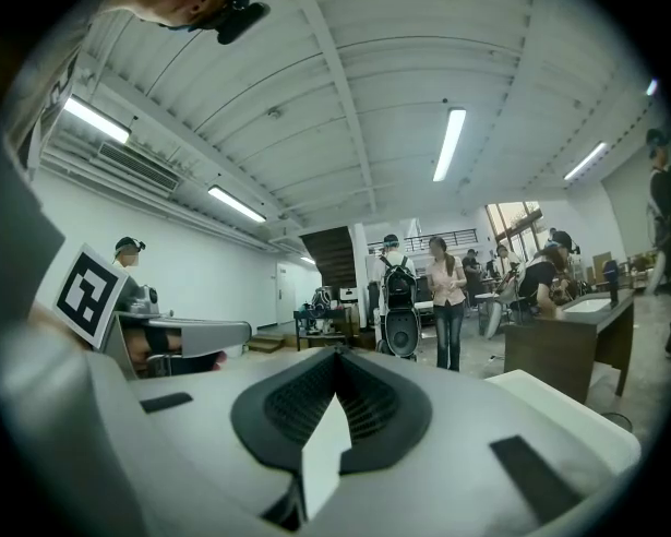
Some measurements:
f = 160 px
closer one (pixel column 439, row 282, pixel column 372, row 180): Pixel column 439, row 282.
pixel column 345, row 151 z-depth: 6.1ft.
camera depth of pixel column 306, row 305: 9.8ft.
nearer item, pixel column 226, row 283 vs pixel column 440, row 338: Pixel column 440, row 338.
